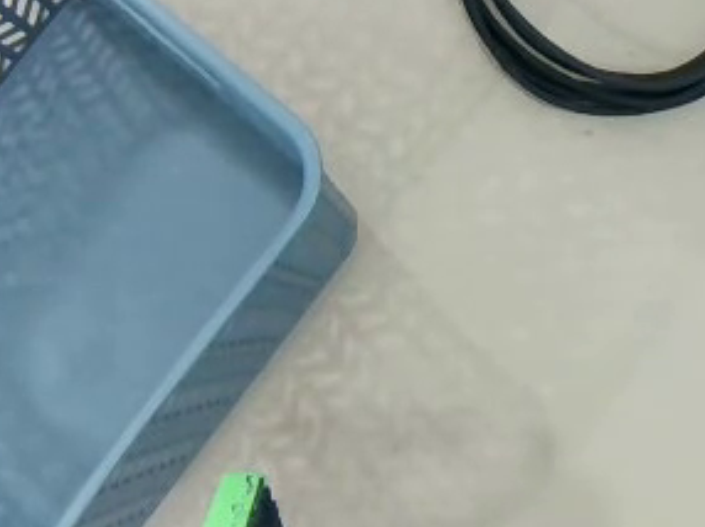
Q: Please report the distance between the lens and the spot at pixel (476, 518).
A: Approximately 39.1 cm.
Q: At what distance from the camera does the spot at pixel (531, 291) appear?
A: The spot at pixel (531, 291) sits about 39.3 cm away.
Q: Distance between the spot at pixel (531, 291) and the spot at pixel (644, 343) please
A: I'd say 5.6 cm.
